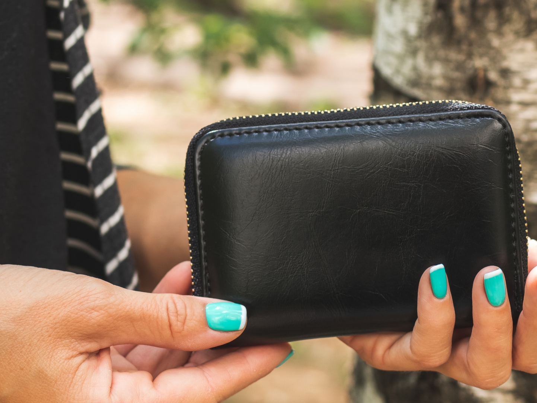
Prompt: Can you tell how much farther the camera is from the surface at x=442, y=54 than from the surface at x=423, y=193?
a) 12.3 centimetres
b) 41.7 centimetres
c) 6.7 centimetres
d) 22.7 centimetres
Response: c

Prompt: between the surface at x=34, y=147 and the black leather wallet @ x=353, y=215 which is further from camera
a) the surface at x=34, y=147
b) the black leather wallet @ x=353, y=215
Response: a

Prompt: Distance of the black leather wallet @ x=353, y=215 relative to the surface at x=423, y=193?
a) 3.9 centimetres
b) 9.6 centimetres
c) 2.5 centimetres
d) 6.1 centimetres
Response: c

Prompt: Depth estimate for the surface at x=300, y=133, please.
a) 54.9 centimetres
b) 26.9 centimetres
Response: b

